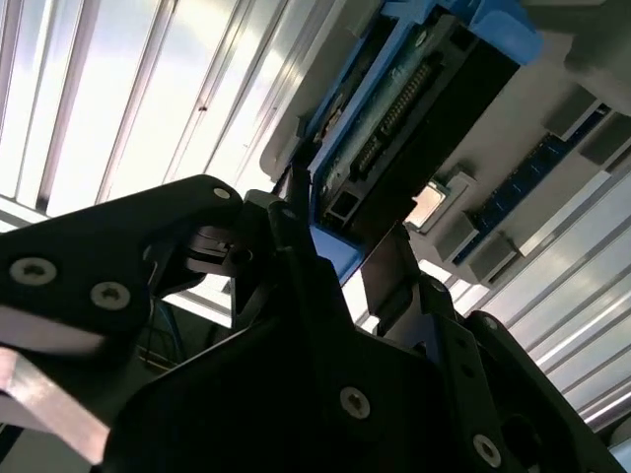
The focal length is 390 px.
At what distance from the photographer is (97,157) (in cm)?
28.1

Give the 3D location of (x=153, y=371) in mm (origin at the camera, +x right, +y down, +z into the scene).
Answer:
(-29, 25, 69)

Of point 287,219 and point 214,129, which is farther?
point 214,129

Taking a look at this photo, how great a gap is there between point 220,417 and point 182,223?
0.048m

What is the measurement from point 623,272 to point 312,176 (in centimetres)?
32.3

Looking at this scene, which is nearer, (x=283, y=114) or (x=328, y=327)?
(x=328, y=327)

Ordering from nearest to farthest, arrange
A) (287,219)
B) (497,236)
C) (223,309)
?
(287,219) → (497,236) → (223,309)

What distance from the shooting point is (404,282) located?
125 mm

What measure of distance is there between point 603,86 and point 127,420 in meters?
0.146

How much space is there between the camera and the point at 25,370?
0.206ft

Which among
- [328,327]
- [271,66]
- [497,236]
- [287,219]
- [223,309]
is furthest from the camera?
[223,309]

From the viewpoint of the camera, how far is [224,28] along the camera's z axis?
0.236 m

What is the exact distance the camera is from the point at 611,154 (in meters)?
0.242

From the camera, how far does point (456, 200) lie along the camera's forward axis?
0.901 ft

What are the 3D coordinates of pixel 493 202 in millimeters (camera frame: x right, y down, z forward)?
(127, -22, 276)

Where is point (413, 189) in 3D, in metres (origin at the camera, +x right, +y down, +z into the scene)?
(0.030, -0.013, 0.119)

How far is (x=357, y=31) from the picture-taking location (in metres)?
0.219

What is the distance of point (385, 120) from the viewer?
4.50 inches

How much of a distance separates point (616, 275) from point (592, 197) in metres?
0.088

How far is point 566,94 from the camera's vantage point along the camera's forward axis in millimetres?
244

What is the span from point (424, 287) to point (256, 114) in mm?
187

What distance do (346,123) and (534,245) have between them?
0.244 meters

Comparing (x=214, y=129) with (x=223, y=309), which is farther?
(x=223, y=309)
